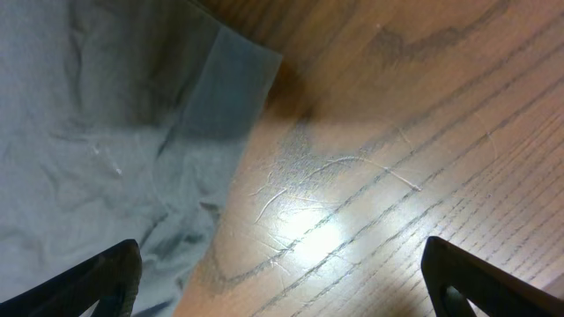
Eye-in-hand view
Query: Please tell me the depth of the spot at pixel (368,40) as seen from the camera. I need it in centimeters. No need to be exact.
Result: 14 cm
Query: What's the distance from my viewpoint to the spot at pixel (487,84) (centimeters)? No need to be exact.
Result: 15 cm
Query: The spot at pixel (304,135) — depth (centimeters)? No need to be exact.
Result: 16 cm
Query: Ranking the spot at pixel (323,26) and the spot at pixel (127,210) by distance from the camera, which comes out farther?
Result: The spot at pixel (127,210)
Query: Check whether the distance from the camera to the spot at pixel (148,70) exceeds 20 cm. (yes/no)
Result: No
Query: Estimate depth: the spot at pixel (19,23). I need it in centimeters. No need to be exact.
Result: 15 cm
